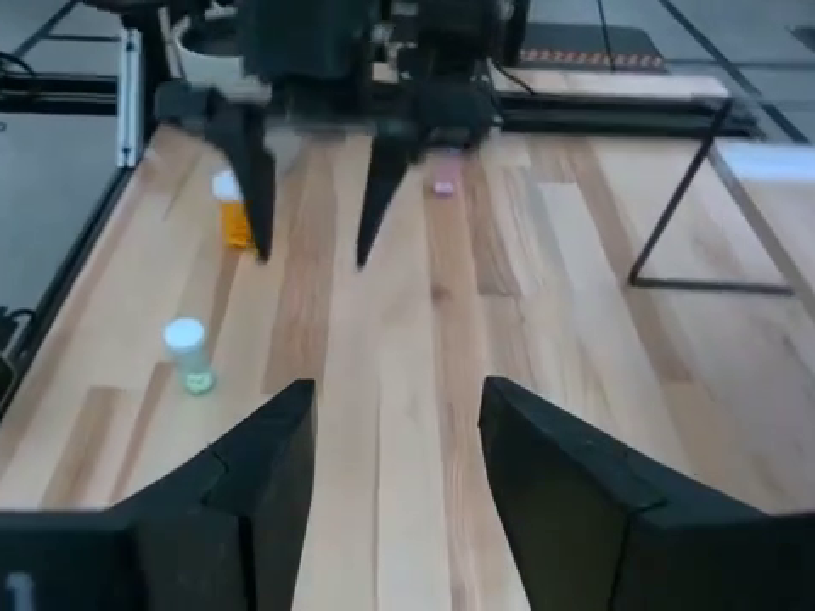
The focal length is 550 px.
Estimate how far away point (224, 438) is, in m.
0.08
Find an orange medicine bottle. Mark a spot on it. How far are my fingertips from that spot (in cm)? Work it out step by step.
Where the fingertips would meet: pixel (401, 403), depth ≈ 10.9 cm
Orange medicine bottle: pixel (230, 229), depth ≈ 51.3 cm
Forward = object depth - fingertip depth = 51.3 - 10.9 = 40.4 cm
Right of the fingertips ≈ -12.0 cm
Down from the fingertips ≈ -9.2 cm
Total distance = √(forward² + right² + down²) = √(40.4² + (-12.0)² + (-9.2)²) = 43.1 cm
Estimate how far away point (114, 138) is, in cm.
64.4
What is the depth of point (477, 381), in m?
0.43
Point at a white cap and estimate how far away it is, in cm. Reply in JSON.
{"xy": [184, 331], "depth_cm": 37.6}
